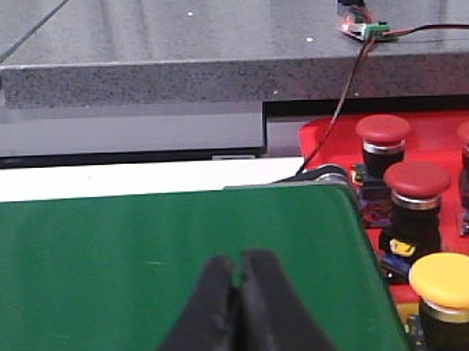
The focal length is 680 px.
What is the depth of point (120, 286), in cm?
33.0
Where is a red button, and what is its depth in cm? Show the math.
Position in the image: (411, 178)
Endpoints: (385, 181), (450, 181)
Size in the image = 450 − 385 = 65 px
Real size ≈ 3.6 cm
Distance = focal length × real size ÷ size in the image = 680 × 3.6 ÷ 65 = 37.7 cm
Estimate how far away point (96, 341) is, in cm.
29.4
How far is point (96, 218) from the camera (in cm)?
38.7
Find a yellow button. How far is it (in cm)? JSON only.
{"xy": [451, 280], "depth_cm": 30.8}
